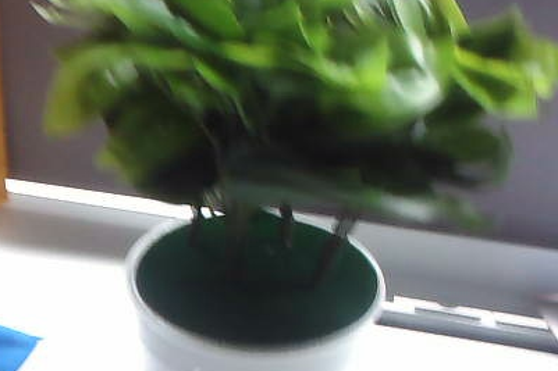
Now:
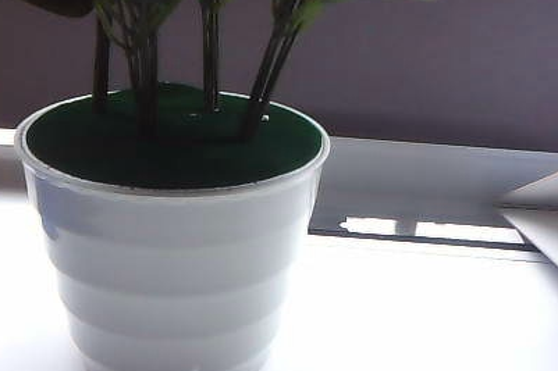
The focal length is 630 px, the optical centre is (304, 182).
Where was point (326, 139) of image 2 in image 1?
[381, 283]
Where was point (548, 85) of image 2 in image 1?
out of view
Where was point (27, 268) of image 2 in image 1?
[114, 344]
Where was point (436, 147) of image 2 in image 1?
[482, 243]
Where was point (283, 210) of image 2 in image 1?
[341, 359]
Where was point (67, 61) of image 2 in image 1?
hidden
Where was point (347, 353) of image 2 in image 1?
out of view
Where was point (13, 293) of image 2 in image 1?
out of view
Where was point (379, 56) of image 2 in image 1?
hidden
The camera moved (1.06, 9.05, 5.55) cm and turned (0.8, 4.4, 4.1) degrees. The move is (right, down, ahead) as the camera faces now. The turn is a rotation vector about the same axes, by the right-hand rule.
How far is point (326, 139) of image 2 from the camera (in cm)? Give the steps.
Match in image 1: (381, 283)
Lens distortion: small
With the camera's turn undone = (381, 283) rotated by (-0.8, -4.4, -4.1) degrees = (340, 287)
Shift in y = 287 − 139 = 148 px
Pixels from centre = 287 − 182 = 105 px
Depth = (focal length × move down − pixels from centre × move ahead) / shift = (630 × 9.05 − 105 × 5.55) / 148 = (5701.5 − 582.75) / 148 = 5118.75 / 148 = 34.6 cm
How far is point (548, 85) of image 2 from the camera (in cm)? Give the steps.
Match in image 1: out of view, so can't triangulate
Depth ≈ 59.5 cm
